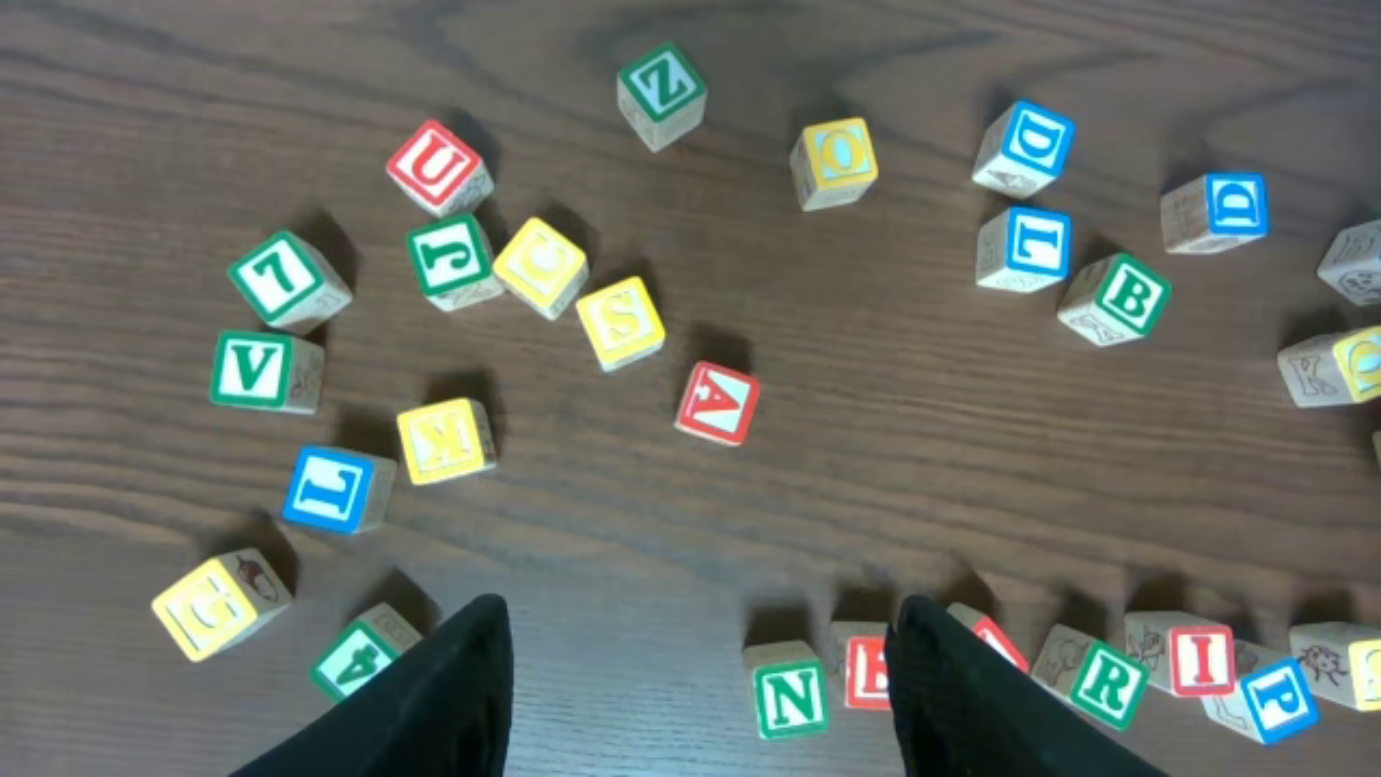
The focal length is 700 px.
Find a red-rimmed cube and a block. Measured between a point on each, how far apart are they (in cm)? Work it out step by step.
Red-rimmed cube: at (439, 171), depth: about 29.8 cm
Block: at (227, 596), depth: about 27.4 cm
Offset across the image: about 19.0 cm
Depth offset = 29.8 - 27.4 = 2.4 cm
Distance = sqrt(offset across the image^2 + depth offset^2) = sqrt(19.0^2 + 2.4^2) = 19.2 cm
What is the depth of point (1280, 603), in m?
0.34
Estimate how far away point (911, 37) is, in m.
0.35
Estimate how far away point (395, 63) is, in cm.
33.1
